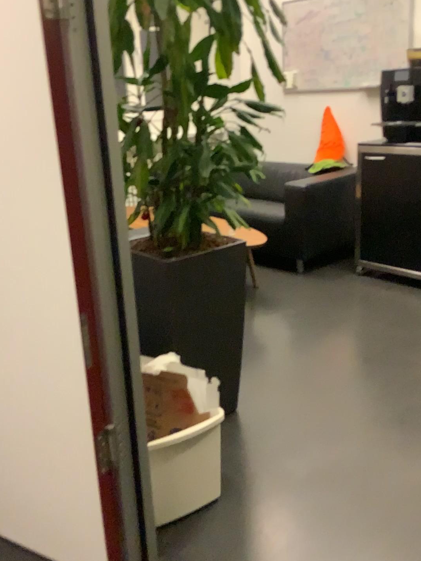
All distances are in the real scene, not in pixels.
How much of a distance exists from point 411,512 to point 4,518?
129 cm

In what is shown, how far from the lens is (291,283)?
4159 mm

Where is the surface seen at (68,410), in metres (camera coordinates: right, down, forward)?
(-0.37, 0.34, 1.63)

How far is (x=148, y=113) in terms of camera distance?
223cm

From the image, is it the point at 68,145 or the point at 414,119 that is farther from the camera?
the point at 414,119

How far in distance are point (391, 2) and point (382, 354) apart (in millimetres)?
2592

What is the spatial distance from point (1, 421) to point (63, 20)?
3.72ft

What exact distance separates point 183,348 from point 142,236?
0.46 m

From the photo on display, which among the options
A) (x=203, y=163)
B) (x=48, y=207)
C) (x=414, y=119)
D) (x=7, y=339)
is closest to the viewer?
(x=48, y=207)

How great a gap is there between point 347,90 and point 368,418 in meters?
2.98

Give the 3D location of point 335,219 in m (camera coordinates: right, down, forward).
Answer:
(0.91, -0.44, 4.48)

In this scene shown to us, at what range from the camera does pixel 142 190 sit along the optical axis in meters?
2.18

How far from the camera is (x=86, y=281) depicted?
59.9 inches

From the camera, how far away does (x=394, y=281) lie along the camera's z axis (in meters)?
4.10

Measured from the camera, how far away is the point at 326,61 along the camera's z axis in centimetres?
472

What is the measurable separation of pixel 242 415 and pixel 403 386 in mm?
754

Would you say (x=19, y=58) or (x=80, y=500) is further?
(x=80, y=500)

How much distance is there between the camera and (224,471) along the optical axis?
2222mm

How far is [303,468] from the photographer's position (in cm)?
223

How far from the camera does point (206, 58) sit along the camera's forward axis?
7.69ft

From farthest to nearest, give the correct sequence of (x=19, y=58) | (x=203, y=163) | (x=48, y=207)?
(x=203, y=163)
(x=48, y=207)
(x=19, y=58)

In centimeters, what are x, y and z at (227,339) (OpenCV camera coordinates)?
(7, 24, 250)
